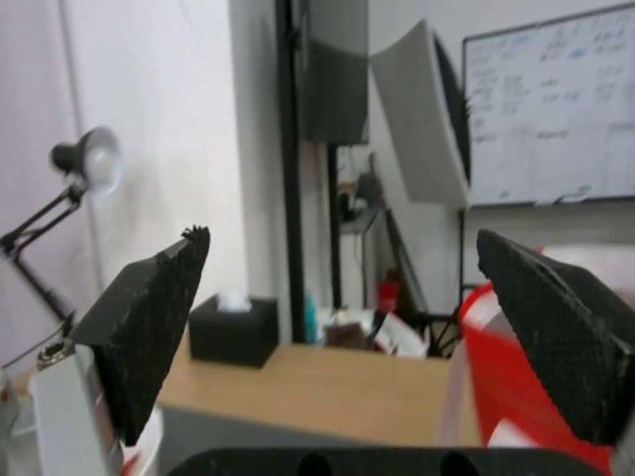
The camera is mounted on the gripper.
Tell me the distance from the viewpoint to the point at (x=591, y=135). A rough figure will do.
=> 2.3 m.
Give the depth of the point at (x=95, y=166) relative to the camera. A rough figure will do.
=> Looks like 0.8 m.
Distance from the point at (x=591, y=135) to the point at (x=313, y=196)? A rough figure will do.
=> The distance is about 2.3 m.
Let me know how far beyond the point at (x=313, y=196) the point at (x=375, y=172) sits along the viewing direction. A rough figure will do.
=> By about 1.5 m.
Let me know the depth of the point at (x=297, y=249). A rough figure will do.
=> About 1.0 m from the camera.
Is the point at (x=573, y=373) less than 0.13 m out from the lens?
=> Yes
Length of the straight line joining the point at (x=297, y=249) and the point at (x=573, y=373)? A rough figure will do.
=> Best guess: 0.9 m.
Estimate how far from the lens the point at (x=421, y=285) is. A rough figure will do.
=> Estimated at 3.1 m.
